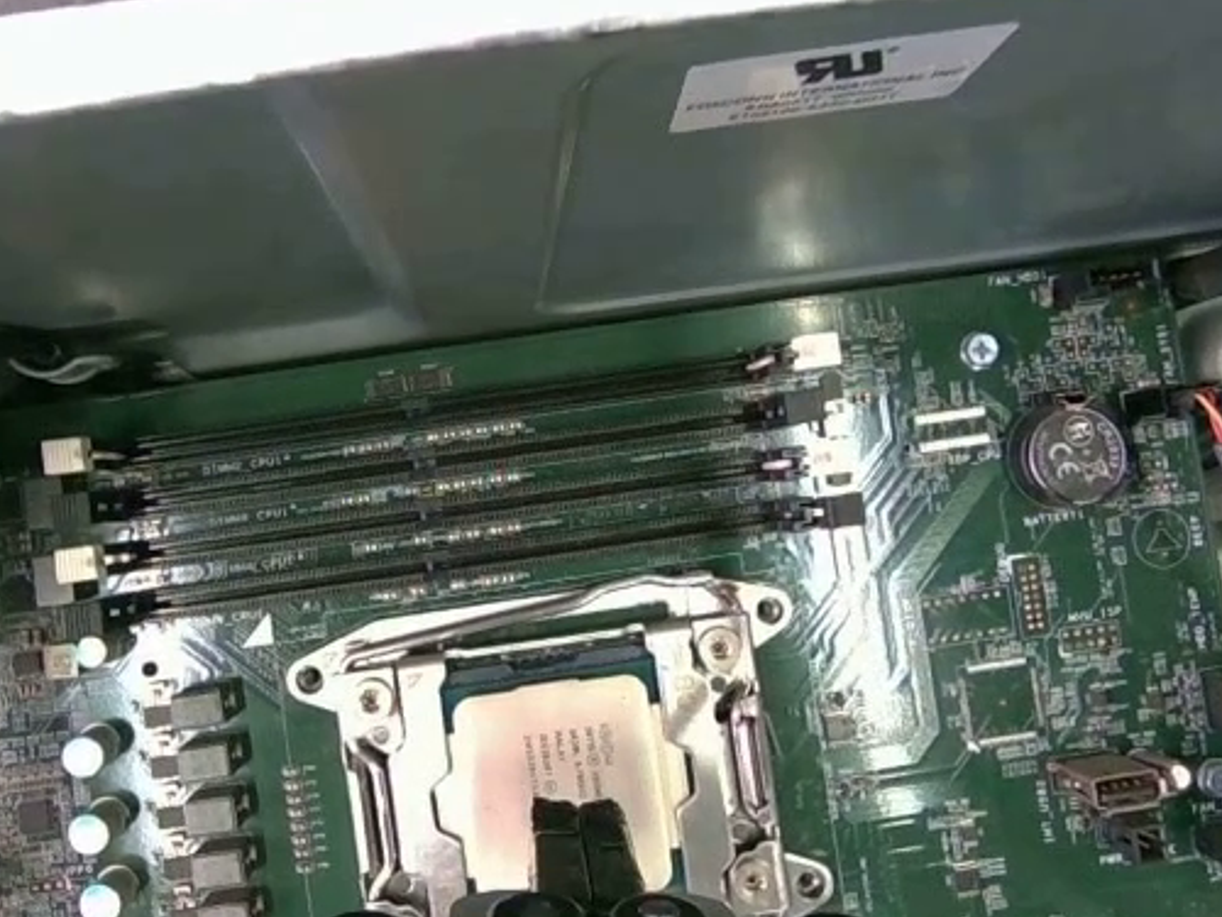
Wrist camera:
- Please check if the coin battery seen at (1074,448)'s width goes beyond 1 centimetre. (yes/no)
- Yes
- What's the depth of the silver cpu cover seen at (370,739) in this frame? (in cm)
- About 19.2 centimetres.
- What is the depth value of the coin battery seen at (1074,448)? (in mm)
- About 195 millimetres.
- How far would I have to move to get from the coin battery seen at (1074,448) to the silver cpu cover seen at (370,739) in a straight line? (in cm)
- My estimate is 15.4 centimetres.
